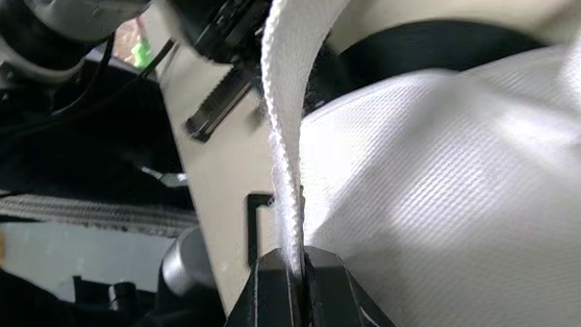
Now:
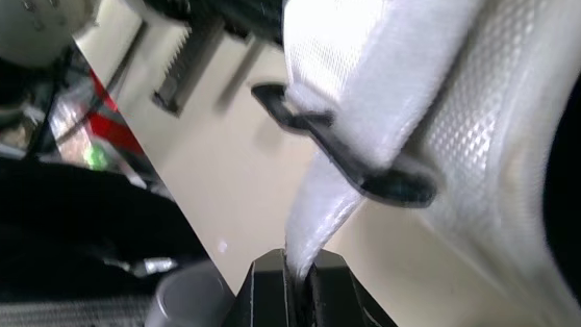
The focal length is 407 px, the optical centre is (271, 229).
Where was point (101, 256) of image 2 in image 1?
[138, 163]
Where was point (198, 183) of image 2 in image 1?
[215, 198]
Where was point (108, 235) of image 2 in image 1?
[148, 145]
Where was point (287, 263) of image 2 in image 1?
on the gripper
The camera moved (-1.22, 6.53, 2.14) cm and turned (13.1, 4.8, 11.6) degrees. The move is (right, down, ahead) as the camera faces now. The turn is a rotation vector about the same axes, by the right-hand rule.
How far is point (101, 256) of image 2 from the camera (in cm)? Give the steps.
In image 1: (138, 163)
Lens distortion: small
Corrected for the turn = (138, 163) rotated by (-13.1, -4.8, -11.6) degrees = (98, 288)
Shift in y = 288 - 256 = 32 px
Pixels from centre = 288 - 229 = 59 px
Depth = (focal length × move down - pixels from centre × move ahead) / shift = (407 × 6.53 - 59 × 2.14) / 32 = (2657.71 - 126.26) / 32 = 2531.45 / 32 = 79.1 cm
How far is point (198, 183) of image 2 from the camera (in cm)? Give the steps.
In image 1: (215, 198)
Lens distortion: small
Corrected for the turn = (215, 198) rotated by (-13.1, -4.8, -11.6) degrees = (183, 307)
Shift in y = 307 - 183 = 124 px
Pixels from centre = 307 - 229 = 78 px
Depth = (focal length × move down - pixels from centre × move ahead) / shift = (407 × 6.53 - 78 × 2.14) / 124 = (2657.71 - 166.92) / 124 = 2490.79 / 124 = 20.1 cm
